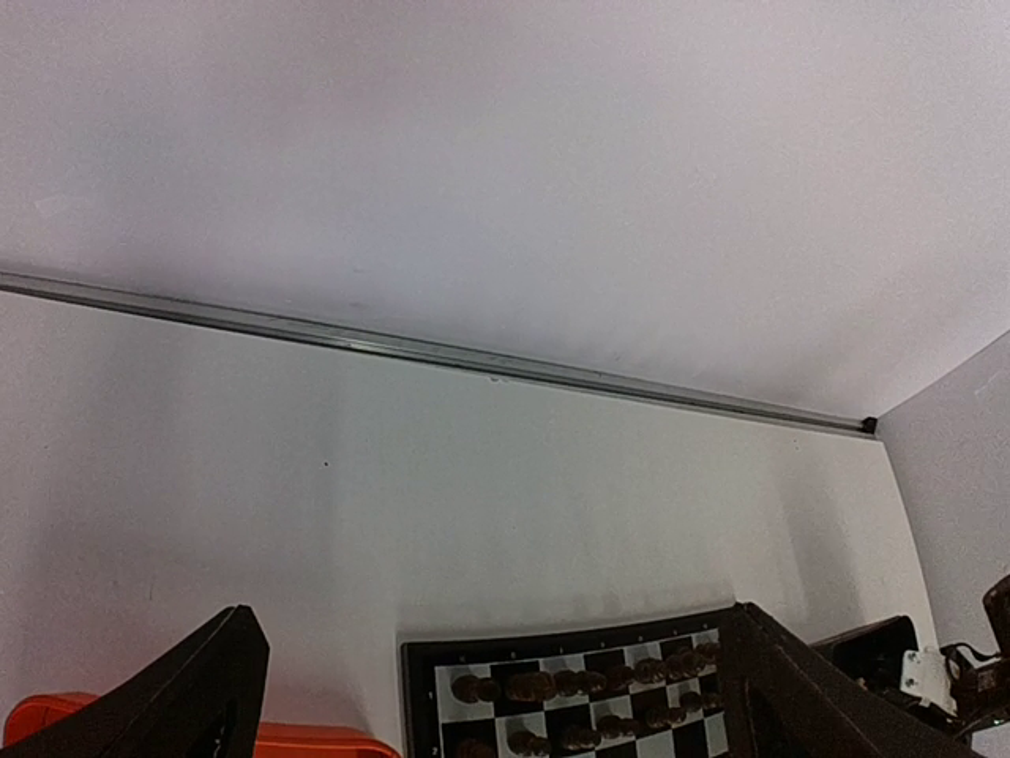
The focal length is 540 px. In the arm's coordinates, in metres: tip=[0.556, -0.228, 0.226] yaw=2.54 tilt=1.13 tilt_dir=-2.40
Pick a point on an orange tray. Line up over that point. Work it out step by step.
Orange tray: at (332, 738)
Going straight down, the gripper lands at: (315, 679)
Gap right in the image ≈ 0.001 m
Gap up in the image ≈ -0.028 m
Image right, in the arm's axes = (cos(yaw), sin(yaw)) = (cos(2.54), sin(2.54)) = (-0.824, 0.566)
Image up, in the arm's axes = (-sin(yaw), cos(yaw)) = (-0.566, -0.824)
Move = gap right × image right + gap up × image up = 0.001 × (-0.824, 0.566) + (-0.028) × (-0.566, -0.824) = (0.015, 0.024) m
Goal = tip + move = (0.556, -0.228) + (0.015, 0.024) = (0.571, -0.204) m
Distance to move = √(0.015² + 0.024²) = 0.028 m
Lined up already (within 0.02 m)? 0.028 ≥ 0.02, so no
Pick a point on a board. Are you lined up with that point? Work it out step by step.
Board: at (439, 722)
Going straight down, the gripper lands at: (315, 679)
Gap right in the image ≈ 0.066 m
Gap up in the image ≈ -0.018 m
Image right, in the arm's axes = (cos(yaw), sin(yaw)) = (cos(2.54), sin(2.54)) = (-0.824, 0.566)
Image up, in the arm's axes = (-sin(yaw), cos(yaw)) = (-0.566, -0.824)
Move = gap right × image right + gap up × image up = 0.066 × (-0.824, 0.566) + (-0.018) × (-0.566, -0.824) = (-0.044, 0.052) m
Goal = tip + move = (0.556, -0.228) + (-0.044, 0.052) = (0.512, -0.176) m
Distance to move = √((-0.044)² + 0.052²) = 0.068 m
Lined up (within 0.02 m)? 0.068 ≥ 0.02, so no
